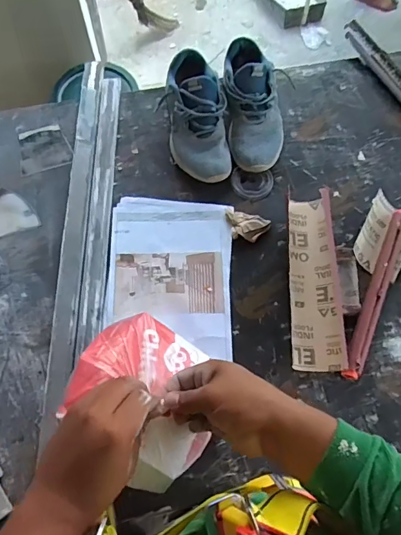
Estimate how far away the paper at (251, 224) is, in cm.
76.5
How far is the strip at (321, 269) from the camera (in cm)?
71.1
